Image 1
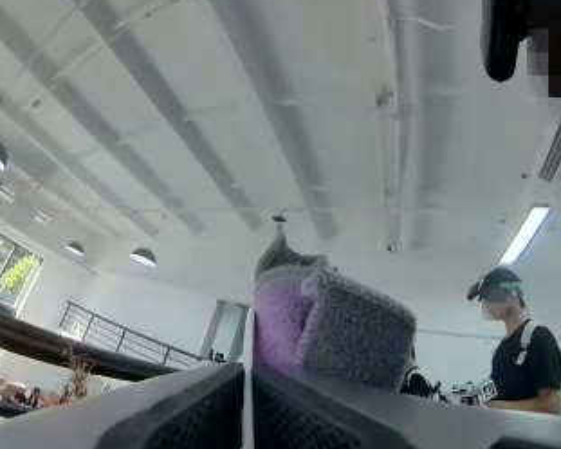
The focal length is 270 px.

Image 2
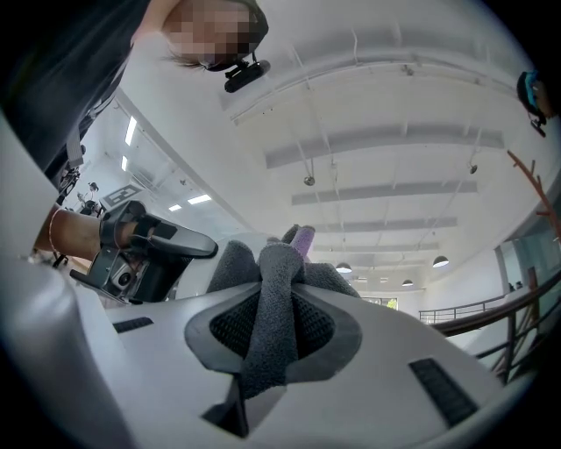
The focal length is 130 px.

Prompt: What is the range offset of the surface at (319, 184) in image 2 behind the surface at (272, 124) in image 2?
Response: It's 1.11 m deeper.

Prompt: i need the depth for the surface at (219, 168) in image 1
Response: 4.26 m, roughly.

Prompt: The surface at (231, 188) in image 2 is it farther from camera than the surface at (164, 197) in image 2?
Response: No.

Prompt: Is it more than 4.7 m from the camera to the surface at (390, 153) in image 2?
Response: No.

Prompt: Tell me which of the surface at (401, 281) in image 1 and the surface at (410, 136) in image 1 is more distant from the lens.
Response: It would be the surface at (401, 281) in image 1.

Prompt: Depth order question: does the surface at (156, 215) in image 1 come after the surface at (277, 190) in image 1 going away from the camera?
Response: Yes.

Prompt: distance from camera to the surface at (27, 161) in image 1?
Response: Its depth is about 4.26 m.

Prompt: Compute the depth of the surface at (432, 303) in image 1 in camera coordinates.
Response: Estimated at 3.99 m.

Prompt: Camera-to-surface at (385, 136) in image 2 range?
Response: Its depth is about 1.74 m.

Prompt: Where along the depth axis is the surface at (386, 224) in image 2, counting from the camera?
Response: It's 3.60 m away.

